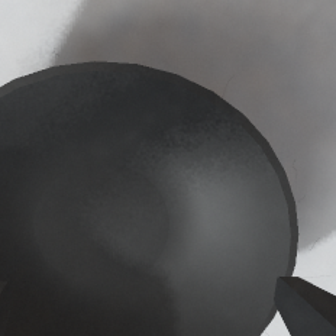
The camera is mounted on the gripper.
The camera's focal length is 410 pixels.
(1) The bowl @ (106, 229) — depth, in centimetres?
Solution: 19.6 centimetres
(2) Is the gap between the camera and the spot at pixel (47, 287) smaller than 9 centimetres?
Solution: no
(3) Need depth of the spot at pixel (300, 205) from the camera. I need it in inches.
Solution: 8.3 inches
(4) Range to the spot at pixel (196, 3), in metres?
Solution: 0.177 metres
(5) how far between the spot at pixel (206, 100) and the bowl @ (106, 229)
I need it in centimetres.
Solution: 8.3 centimetres
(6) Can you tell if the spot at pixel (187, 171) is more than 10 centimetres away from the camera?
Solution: yes
